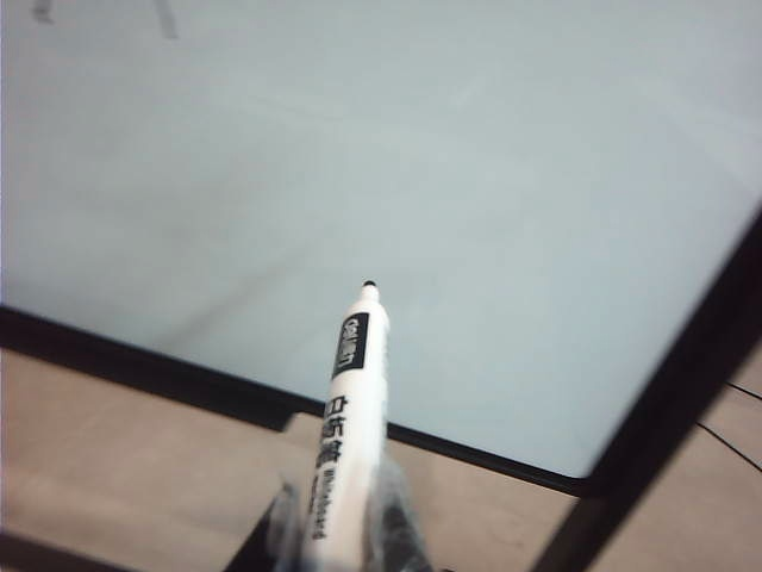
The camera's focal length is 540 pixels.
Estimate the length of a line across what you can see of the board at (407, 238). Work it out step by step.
Actual size ≈ 45.0 cm
Endpoints: (8, 238), (736, 238)
Apparent size = 736 − 8 = 728 px
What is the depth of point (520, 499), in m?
1.22
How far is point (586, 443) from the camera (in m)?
0.37
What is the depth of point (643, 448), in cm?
34.9
